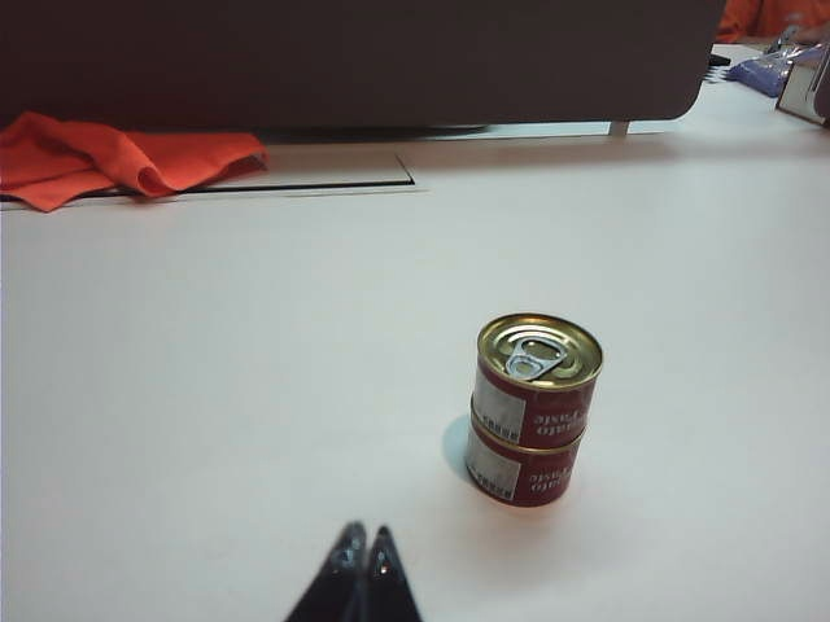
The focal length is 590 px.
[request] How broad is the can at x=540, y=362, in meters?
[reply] Probably around 0.048 meters.
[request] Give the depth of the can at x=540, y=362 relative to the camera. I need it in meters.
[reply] Around 0.248 meters.
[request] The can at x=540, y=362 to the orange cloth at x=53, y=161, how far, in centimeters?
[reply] The distance is about 54.3 centimeters.
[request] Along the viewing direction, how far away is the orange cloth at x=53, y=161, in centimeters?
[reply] Estimated at 56.8 centimeters.
